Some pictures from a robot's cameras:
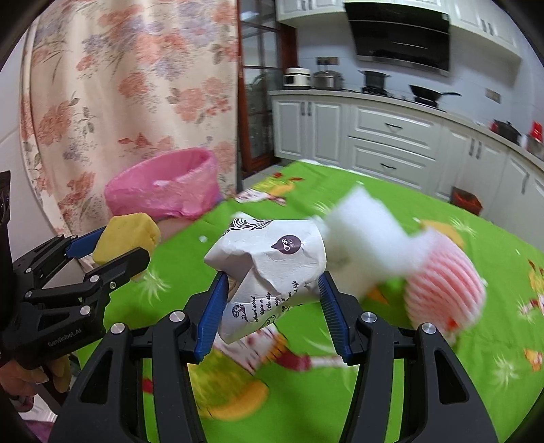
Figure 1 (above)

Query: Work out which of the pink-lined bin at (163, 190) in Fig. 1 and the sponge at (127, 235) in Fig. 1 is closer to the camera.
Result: sponge
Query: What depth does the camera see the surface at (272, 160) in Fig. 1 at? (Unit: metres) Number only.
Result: 2.215
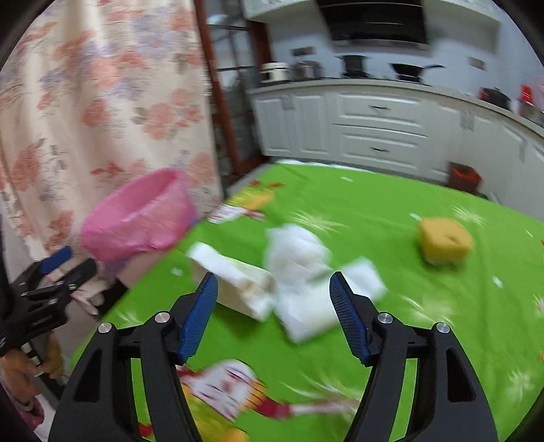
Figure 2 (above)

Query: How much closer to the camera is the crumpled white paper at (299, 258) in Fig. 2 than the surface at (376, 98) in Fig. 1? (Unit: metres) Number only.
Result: 1.001
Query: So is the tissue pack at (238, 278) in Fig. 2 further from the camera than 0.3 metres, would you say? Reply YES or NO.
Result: NO
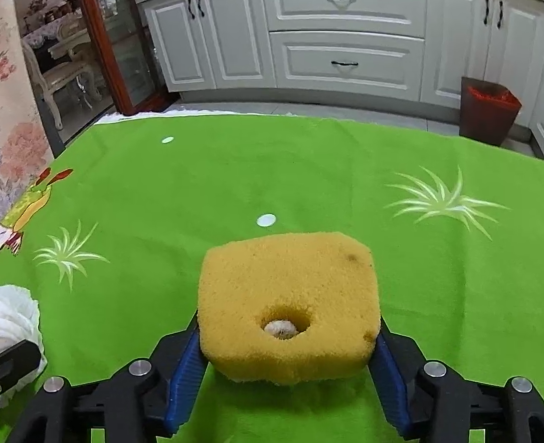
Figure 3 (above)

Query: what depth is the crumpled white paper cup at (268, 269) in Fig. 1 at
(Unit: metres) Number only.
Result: 0.102
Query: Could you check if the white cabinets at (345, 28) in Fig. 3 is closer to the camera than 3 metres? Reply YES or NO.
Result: YES
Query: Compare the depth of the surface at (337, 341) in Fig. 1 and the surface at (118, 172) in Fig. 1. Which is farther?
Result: surface at (118, 172) in Fig. 1
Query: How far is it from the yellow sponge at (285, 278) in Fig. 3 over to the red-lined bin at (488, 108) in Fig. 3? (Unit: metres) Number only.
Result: 1.249
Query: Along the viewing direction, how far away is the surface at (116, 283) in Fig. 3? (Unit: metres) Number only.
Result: 0.164
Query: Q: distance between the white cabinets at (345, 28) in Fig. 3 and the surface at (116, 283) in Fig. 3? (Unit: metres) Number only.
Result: 1.409
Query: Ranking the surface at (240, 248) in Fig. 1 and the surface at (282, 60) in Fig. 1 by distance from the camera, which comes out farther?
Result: surface at (282, 60) in Fig. 1
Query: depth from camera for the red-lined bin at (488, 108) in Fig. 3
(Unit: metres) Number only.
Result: 0.920
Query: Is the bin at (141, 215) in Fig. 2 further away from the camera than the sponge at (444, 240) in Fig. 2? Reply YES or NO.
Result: YES
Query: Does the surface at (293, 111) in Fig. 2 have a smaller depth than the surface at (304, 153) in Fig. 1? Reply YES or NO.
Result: YES
